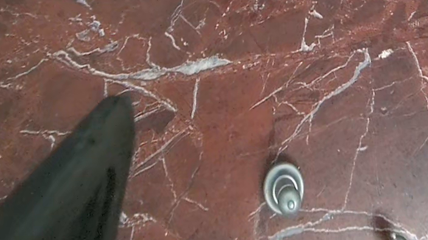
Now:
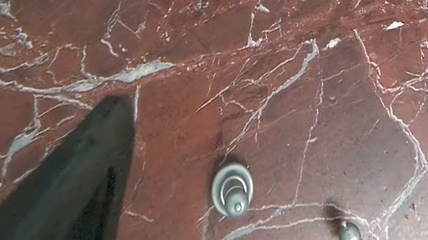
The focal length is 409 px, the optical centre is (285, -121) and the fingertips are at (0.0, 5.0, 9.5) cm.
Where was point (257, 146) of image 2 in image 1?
[308, 149]
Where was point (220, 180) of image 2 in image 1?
[272, 177]
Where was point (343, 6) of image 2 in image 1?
[396, 17]
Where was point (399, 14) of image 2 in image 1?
out of view
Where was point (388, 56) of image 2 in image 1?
out of view
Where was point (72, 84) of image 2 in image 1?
[138, 72]
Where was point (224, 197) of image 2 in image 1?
[276, 195]
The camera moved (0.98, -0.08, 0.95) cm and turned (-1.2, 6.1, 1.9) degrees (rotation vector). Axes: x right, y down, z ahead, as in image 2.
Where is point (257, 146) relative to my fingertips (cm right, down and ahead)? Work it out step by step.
Same point in image 1: (308, 149)
Lens distortion: small
Corrected for the turn = (308, 149) rotated by (1.2, -6.1, -1.9) degrees = (273, 136)
Shift in x = 273 - 257 = 16 px
Pixels from centre = 273 - 285 = -12 px
Depth = (focal length × move right - pixels from centre × move ahead) / shift = (409 × 0.98 - (-12) × 0.95) / 16 = (400.82 - (-11.4)) / 16 = 412.22 / 16 = 25.8 cm
Right of the camera ≈ -1.8 cm
Down from the camera ≈ 15.8 cm
Offset = (right, down, depth) - fingertips = (-1.8, 15.8, 25.8) - (0.0, 5.0, 9.5) = (-1.8, 10.8, 16.3) cm
Would the fingertips close on that exact spot? no
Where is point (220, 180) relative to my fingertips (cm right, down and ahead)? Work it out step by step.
Same point in image 1: (272, 177)
Lens distortion: small
Corrected for the turn = (272, 177) rotated by (1.2, -6.1, -1.9) degrees = (238, 167)
Shift in x = 238 - 220 = 18 px
Pixels from centre = 238 - 285 = -47 px
Depth = (focal length × move right - pixels from centre × move ahead) / shift = (409 × 0.98 - (-47) × 0.95) / 18 = (400.82 - (-44.65)) / 18 = 445.47 / 18 = 24.7 cm
Right of the camera ≈ -4.0 cm
Down from the camera ≈ 17.0 cm
Offset = (right, down, depth) - fingertips = (-4.0, 17.0, 24.7) - (0.0, 5.0, 9.5) = (-4.0, 12.0, 15.2) cm
Would the fingertips close on that exact spot? no
